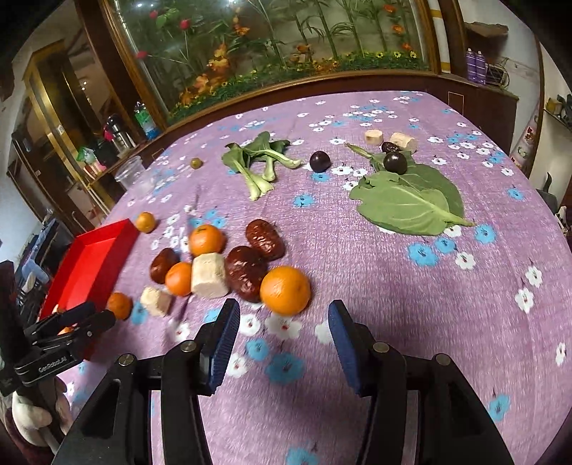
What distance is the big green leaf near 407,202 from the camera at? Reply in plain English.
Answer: About 7.3 inches.
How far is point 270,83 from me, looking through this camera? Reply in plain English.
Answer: Depth: 40.6 inches.
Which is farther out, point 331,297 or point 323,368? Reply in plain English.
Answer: I'd go with point 331,297.
